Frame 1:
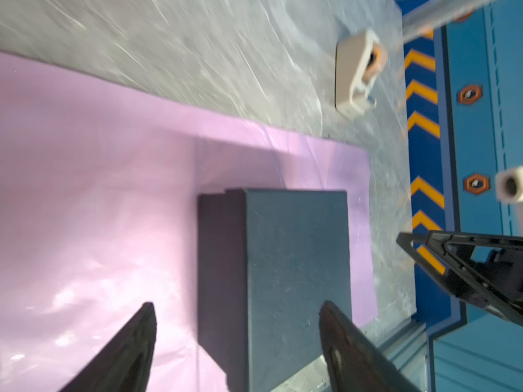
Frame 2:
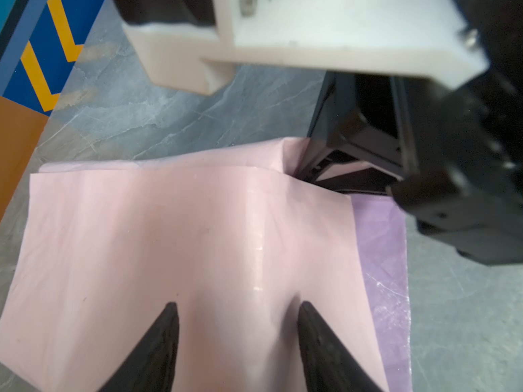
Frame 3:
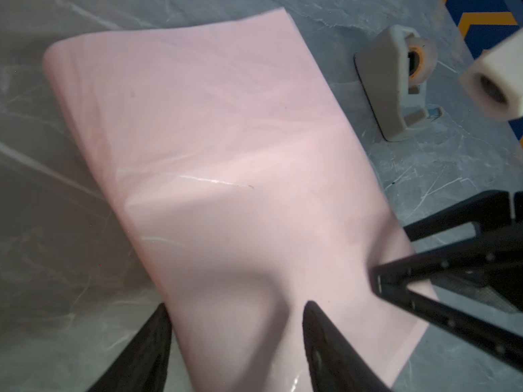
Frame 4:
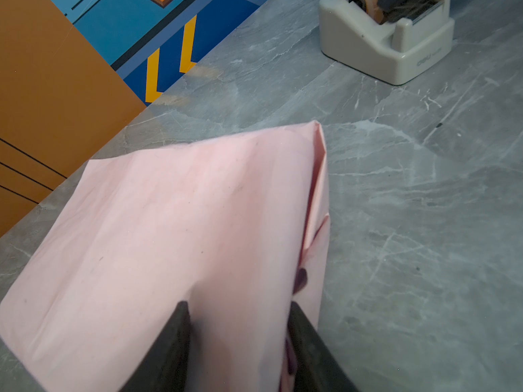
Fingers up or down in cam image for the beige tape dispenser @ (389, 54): Up.
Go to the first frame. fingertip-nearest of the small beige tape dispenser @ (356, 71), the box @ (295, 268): The box.
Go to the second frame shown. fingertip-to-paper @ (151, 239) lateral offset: Left by 47 millimetres.
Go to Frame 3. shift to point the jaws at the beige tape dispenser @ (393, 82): Right by 179 millimetres / up by 71 millimetres.
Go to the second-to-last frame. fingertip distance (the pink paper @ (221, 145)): 73 millimetres.
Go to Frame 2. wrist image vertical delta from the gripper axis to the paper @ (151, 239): Up by 6 millimetres.
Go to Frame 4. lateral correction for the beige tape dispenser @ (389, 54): Right.
